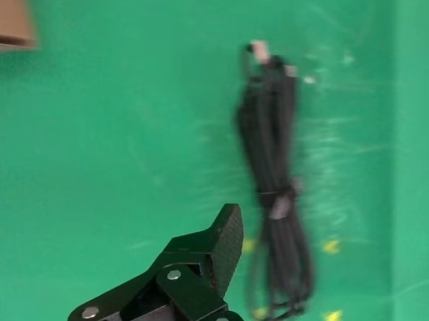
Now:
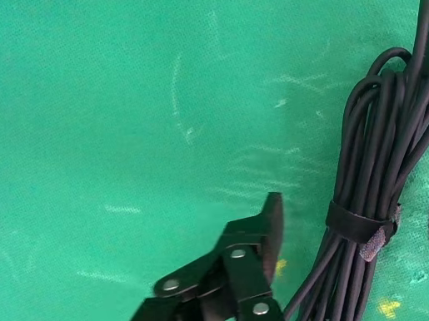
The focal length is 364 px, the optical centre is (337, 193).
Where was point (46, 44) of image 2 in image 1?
[53, 158]
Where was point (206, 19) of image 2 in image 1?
[137, 104]
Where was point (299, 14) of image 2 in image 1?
[190, 79]
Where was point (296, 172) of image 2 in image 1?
[232, 179]
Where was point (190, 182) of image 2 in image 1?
[171, 210]
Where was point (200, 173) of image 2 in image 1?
[175, 202]
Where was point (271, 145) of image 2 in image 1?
[209, 167]
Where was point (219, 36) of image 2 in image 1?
[149, 111]
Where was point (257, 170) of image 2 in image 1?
[208, 186]
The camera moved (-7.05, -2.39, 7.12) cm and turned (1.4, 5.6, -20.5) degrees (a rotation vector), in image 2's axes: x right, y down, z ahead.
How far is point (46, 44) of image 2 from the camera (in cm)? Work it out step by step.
In image 1: (53, 158)
Lens distortion: small
Corrected for the turn = (53, 158) rotated by (-1.4, -5.6, 20.5) degrees = (26, 53)
Parallax in x = 26 - 46 = -20 px
Pixels from centre = 26 - 337 = -311 px
Depth = (focal length · move right - pixels from centre · move ahead) / parallax = (364 · (-7.05) - (-311) · 7.12) / (-20) = (-2566.2 - (-2214.32)) / (-20) = -351.88 / (-20) = 17.6 cm
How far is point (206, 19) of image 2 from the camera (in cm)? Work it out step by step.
In image 1: (137, 104)
Lens distortion: small
Corrected for the turn = (137, 104) rotated by (-1.4, -5.6, 20.5) degrees = (136, 35)
Parallax in x = 136 - 206 = -70 px
Pixels from centre = 136 - 337 = -201 px
Depth = (focal length · move right - pixels from centre · move ahead) / parallax = (364 · (-7.05) - (-201) · 7.12) / (-70) = (-2566.2 - (-1431.12)) / (-70) = -1135.08 / (-70) = 16.2 cm
